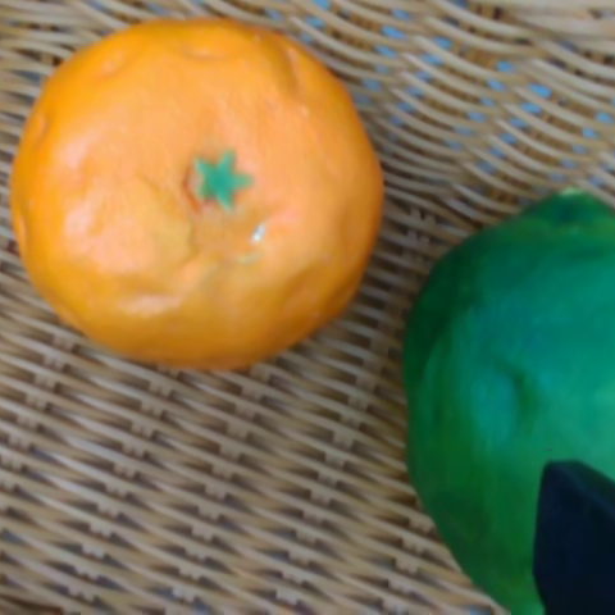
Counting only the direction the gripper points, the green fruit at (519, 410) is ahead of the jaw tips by 26 mm.
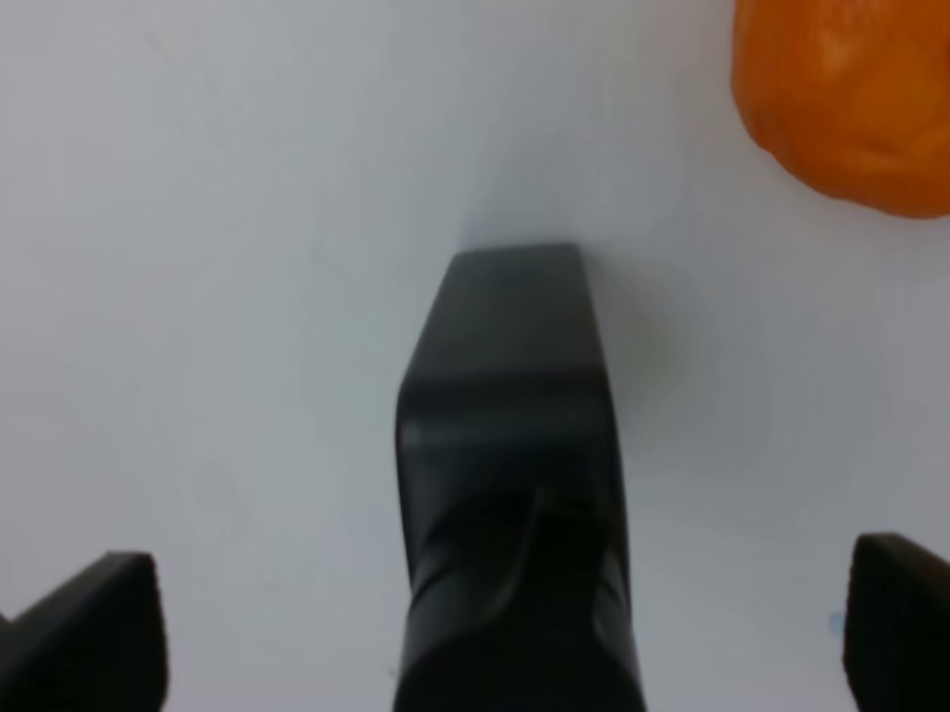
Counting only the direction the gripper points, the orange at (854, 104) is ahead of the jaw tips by 70 mm.
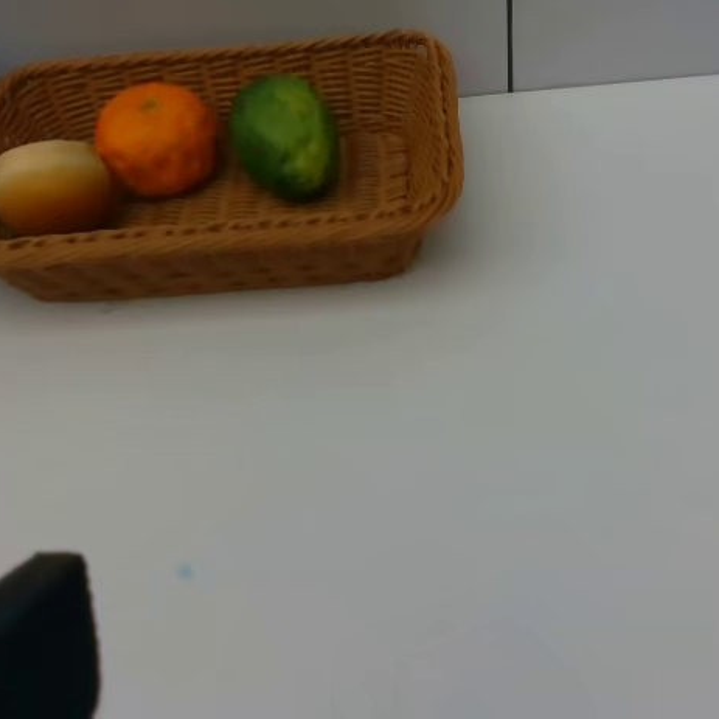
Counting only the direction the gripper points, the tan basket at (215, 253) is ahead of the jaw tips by 375 mm.
